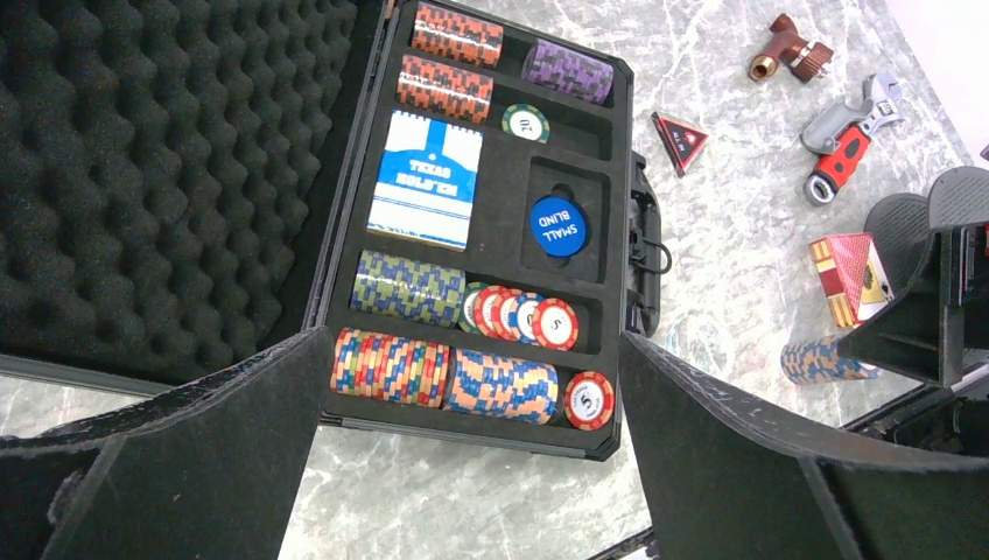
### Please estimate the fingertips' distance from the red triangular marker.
42.7 centimetres

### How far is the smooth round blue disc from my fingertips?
25.7 centimetres

